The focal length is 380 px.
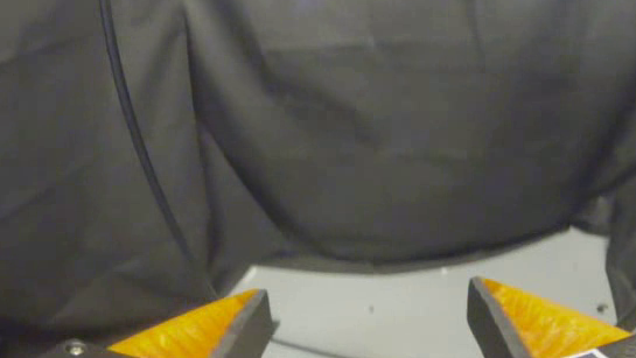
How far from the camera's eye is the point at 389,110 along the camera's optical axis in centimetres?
109.3

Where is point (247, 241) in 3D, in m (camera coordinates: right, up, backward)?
(-0.289, -0.302, -1.510)

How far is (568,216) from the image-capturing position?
49.48 inches

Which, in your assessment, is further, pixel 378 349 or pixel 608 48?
pixel 378 349

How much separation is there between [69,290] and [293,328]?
76.6cm

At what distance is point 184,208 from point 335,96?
0.676 metres

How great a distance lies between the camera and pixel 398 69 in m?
1.019

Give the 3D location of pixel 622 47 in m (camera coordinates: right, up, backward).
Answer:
(0.913, 0.397, -0.772)

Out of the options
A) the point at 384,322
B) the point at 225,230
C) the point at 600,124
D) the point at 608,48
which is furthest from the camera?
the point at 225,230

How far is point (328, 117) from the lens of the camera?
1156 millimetres

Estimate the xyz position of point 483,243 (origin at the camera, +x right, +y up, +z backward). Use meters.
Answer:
(0.633, -0.311, -1.347)

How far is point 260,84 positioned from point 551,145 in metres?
0.981

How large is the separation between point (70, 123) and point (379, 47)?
0.943 meters

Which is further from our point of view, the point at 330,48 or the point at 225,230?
the point at 225,230

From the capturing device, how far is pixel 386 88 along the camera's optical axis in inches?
41.62

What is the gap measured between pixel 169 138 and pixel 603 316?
66.57 inches

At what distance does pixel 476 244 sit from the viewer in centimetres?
135.3

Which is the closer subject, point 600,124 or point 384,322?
point 600,124

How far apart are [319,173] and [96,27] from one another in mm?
904

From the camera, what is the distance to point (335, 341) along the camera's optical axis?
1149mm

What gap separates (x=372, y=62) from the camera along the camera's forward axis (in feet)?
3.371

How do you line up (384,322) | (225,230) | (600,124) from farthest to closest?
(225,230) > (384,322) > (600,124)

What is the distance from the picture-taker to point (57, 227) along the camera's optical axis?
0.918 m
